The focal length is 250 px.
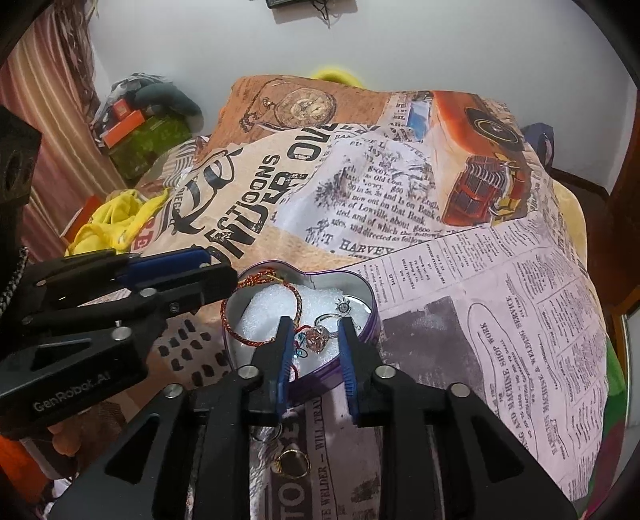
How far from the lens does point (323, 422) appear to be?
123 mm

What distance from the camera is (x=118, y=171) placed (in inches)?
48.73

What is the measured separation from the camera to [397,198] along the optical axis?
0.22 m

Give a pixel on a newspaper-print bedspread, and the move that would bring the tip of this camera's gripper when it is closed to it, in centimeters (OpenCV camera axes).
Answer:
[500, 320], offset (13.2, 0.3, 0.4)

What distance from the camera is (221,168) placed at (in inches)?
11.73

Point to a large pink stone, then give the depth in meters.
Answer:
(316, 338), 0.140 meters

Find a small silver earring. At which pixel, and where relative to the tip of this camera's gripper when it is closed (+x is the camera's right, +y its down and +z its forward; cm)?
(343,307), offset (1.9, -0.9, 2.5)

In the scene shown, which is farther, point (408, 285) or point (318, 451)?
point (408, 285)

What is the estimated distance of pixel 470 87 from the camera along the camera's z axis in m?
0.81

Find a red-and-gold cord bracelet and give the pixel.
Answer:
[236,332]

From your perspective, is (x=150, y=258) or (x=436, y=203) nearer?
(x=150, y=258)

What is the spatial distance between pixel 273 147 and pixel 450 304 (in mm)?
267

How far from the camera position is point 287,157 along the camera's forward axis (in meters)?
0.28

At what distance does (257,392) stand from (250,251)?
0.16 meters

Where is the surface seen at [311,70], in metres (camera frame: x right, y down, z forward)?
(-0.002, -1.012, 0.995)

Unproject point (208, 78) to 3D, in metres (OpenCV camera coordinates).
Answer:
(-0.630, -1.127, 1.079)

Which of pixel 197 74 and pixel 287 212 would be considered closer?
pixel 287 212

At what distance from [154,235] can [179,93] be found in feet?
4.76

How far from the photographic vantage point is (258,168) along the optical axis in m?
0.28

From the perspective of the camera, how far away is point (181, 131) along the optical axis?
1320mm

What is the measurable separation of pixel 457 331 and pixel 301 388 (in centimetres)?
10.7

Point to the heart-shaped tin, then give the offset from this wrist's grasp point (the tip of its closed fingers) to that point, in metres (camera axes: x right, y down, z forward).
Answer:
(370, 320), offset (0.032, -0.005, 0.005)
